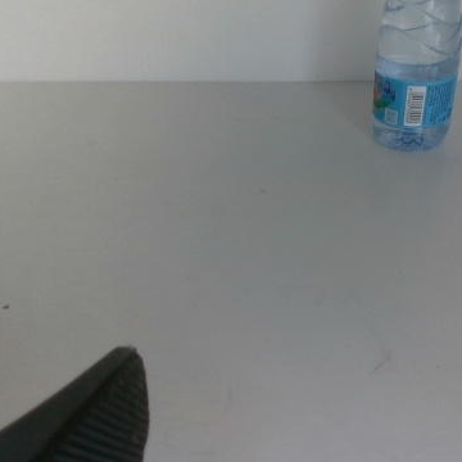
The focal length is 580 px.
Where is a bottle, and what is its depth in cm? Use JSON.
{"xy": [419, 32], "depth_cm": 42.5}
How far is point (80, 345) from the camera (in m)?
0.315
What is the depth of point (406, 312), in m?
0.337
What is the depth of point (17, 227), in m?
0.402
